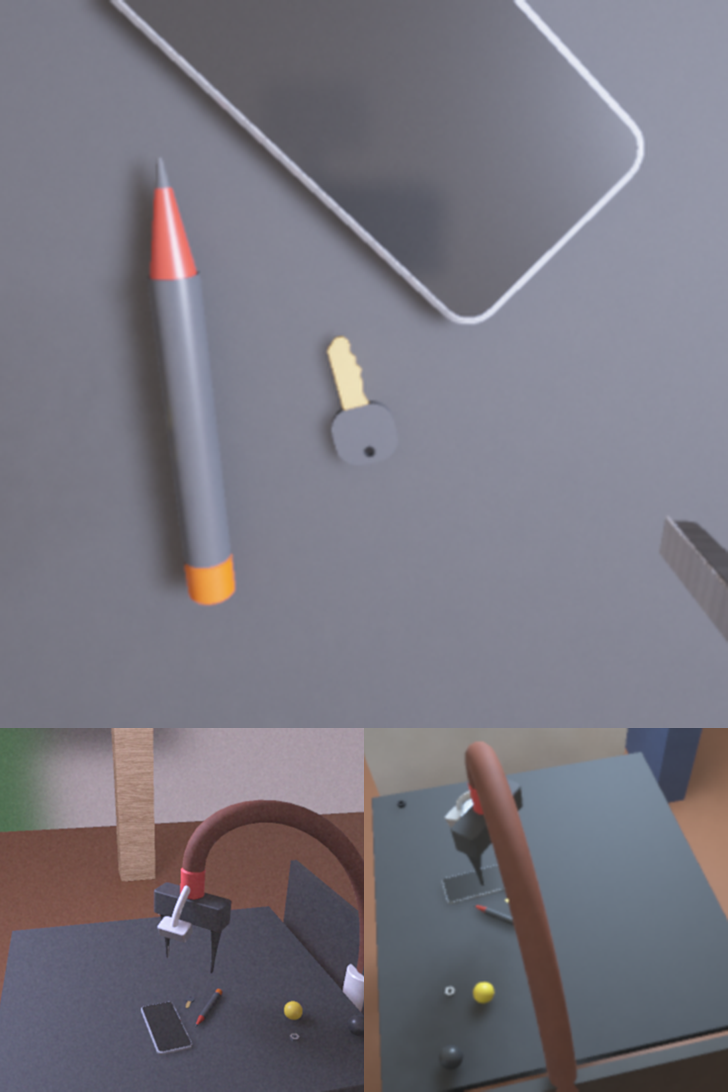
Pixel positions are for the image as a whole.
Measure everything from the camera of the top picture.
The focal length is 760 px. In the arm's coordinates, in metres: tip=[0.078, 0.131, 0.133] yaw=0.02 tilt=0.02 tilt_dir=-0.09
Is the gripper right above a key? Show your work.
Key: at (359, 413)
Going straight down, the gripper lands at: (320, 327)
Gap right in the image ~ 0.012 m
Gap up in the image ~ -0.027 m
Image right, in the arm's axes = (cos(yaw), sin(yaw)) = (cos(0.02), sin(0.02)) = (1.000, 0.020)
Image up, in the arm's axes = (-sin(yaw), cos(yaw)) = (-0.020, 1.000)
Move = gap right * image right + gap up * image up = 0.012 * (1.000, 0.020) + (-0.027) * (-0.020, 1.000) = (0.013, -0.027) m
Target = tip + move = (0.078, 0.131) + (0.013, -0.027) = (0.091, 0.104) m
Length of the move = sqrt(0.013**2 + (-0.027)**2) = 0.030 m
Lined up (within 0.02 m)? 0.030 >= 0.02, so no
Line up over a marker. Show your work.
Marker: at (188, 401)
Going straight down, the gripper lands at: (320, 327)
Gap right in the image ~ -0.038 m
Gap up in the image ~ -0.020 m
Image right, in the arm's axes = (cos(yaw), sin(yaw)) = (cos(0.02), sin(0.02)) = (1.000, 0.020)
Image up, in the arm's axes = (-sin(yaw), cos(yaw)) = (-0.020, 1.000)
Move = gap right * image right + gap up * image up = -0.038 * (1.000, 0.020) + (-0.020) * (-0.020, 1.000) = (-0.038, -0.021) m
Target = tip + move = (0.078, 0.131) + (-0.038, -0.021) = (0.040, 0.110) m
Length of the move = sqrt((-0.038)**2 + (-0.021)**2) = 0.043 m
Lined up already (within 0.02 m)? 0.043 >= 0.02, so no
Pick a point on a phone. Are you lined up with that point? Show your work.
Phone: at (417, 127)
Going straight down, the gripper lands at: (320, 327)
Gap right in the image ~ 0.025 m
Gap up in the image ~ 0.060 m
Image right, in the arm's axes = (cos(yaw), sin(yaw)) = (cos(0.02), sin(0.02)) = (1.000, 0.020)
Image up, in the arm's axes = (-sin(yaw), cos(yaw)) = (-0.020, 1.000)
Move = gap right * image right + gap up * image up = 0.025 * (1.000, 0.020) + 0.060 * (-0.020, 1.000) = (0.024, 0.060) m
Target = tip + move = (0.078, 0.131) + (0.024, 0.060) = (0.102, 0.191) m
Length of the move = sqrt(0.024**2 + 0.060**2) = 0.065 m
Lined up (within 0.02 m)? 0.065 >= 0.02, so no
